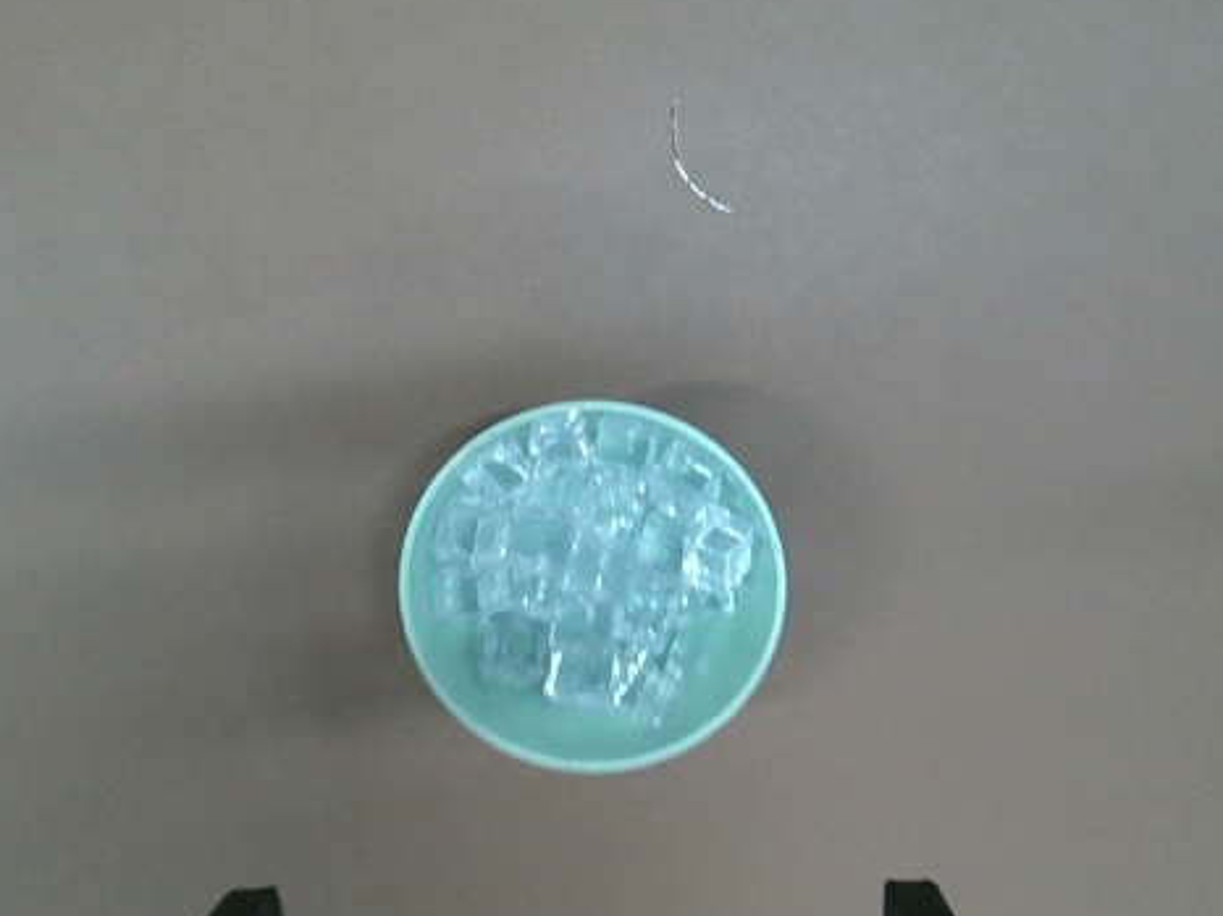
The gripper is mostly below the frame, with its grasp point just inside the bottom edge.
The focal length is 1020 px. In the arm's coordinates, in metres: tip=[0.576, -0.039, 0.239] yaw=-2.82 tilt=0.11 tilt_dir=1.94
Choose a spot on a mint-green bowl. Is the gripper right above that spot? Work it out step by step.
Mint-green bowl: at (568, 738)
Going straight down, the gripper lands at: (612, 563)
Gap right in the picture ≈ -0.018 m
Gap up in the picture ≈ -0.064 m
Picture right, in the arm's axes = (cos(yaw), sin(yaw)) = (cos(-2.82), sin(-2.82)) = (-0.949, -0.316)
Picture up, in the arm's axes = (-sin(yaw), cos(yaw)) = (0.316, -0.949)
Move = gap right × picture right + gap up × picture up = -0.018 × (-0.949, -0.316) + (-0.064) × (0.316, -0.949) = (-0.003, 0.066) m
New position = tip + move = (0.576, -0.039) + (-0.003, 0.066) = (0.573, 0.027) m
Length of the move = √((-0.003)² + 0.066²) = 0.066 m
Lined up (within 0.02 m)? 0.066 ≥ 0.02, so no
